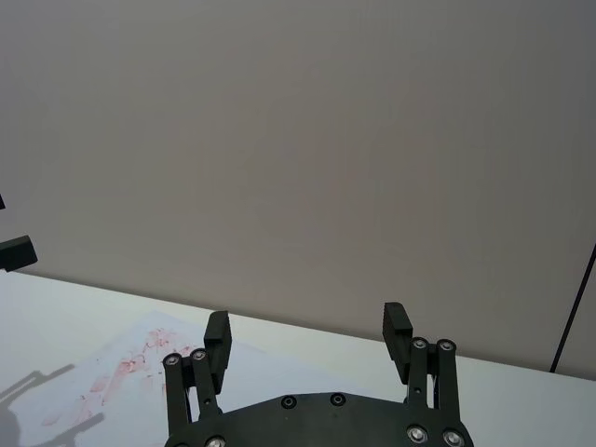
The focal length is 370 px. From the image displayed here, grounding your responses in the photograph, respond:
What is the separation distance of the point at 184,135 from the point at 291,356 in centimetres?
27.7

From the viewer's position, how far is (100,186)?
1.537 ft

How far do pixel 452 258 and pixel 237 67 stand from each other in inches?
11.54

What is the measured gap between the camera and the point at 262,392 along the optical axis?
14.76 inches

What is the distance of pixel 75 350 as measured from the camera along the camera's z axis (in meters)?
0.421

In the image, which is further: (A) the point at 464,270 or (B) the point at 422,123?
(A) the point at 464,270

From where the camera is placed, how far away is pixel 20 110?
44.9 centimetres

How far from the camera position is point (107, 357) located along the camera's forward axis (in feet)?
1.352

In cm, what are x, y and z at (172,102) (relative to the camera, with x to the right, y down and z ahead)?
(-13.3, -13.0, 39.2)

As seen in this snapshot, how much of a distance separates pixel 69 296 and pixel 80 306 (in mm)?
37

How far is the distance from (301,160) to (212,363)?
0.273m

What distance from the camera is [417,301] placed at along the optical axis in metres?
0.416

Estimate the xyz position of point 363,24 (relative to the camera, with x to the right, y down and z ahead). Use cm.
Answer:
(5.8, -17.3, 31.5)

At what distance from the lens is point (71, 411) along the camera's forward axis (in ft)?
1.142

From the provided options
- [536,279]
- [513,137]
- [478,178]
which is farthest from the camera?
[536,279]

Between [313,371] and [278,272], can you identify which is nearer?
[313,371]

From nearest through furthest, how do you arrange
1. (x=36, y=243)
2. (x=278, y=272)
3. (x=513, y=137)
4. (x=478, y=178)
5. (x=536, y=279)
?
1. (x=513, y=137)
2. (x=478, y=178)
3. (x=536, y=279)
4. (x=278, y=272)
5. (x=36, y=243)

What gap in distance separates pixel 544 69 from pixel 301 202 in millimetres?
246

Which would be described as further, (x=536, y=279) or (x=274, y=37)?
(x=536, y=279)

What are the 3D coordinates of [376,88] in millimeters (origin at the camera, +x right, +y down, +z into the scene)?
(73, -123, 334)

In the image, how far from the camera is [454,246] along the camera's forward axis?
1.238 ft

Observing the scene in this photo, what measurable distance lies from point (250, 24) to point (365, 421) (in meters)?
0.346

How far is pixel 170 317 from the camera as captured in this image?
478 mm
